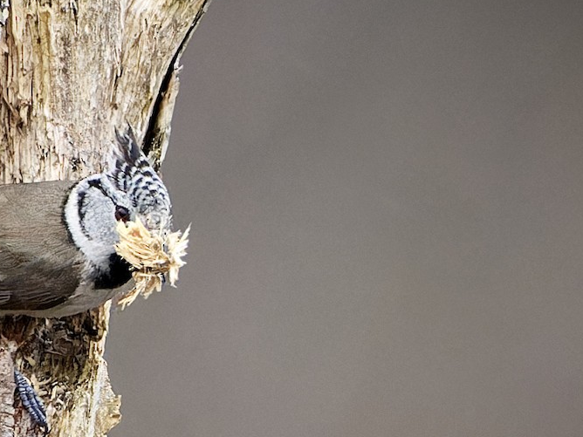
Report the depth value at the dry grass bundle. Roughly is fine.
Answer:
It's 16 in away.
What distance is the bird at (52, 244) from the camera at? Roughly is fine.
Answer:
It's roughly 17 in from the lens.
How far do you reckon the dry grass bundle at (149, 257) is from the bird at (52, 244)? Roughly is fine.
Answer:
They're about 1 in apart.
